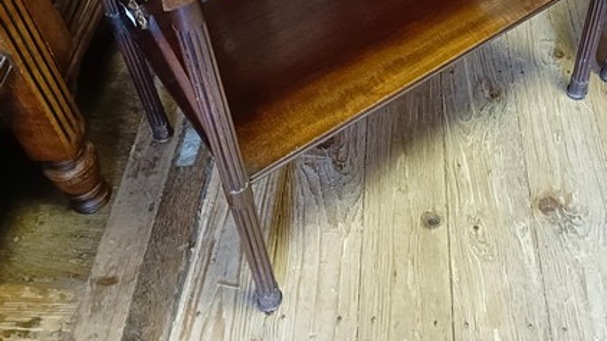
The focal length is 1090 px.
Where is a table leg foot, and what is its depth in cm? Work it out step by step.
Location: (79, 180)
Endpoints: (65, 161), (101, 206)
Apparent size = sqrt((101 - 65)^2 + (206 - 161)^2) = 58 px
Actual size ≈ 7.6 cm
Depth = focal length * actual size / apparent size = 1090 * 7.6 / 58 = 142.8 cm
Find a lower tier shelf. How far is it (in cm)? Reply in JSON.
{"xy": [379, 15], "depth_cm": 137.6}
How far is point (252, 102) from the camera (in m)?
1.281
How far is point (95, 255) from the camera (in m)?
1.441
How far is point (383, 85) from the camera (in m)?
1.290
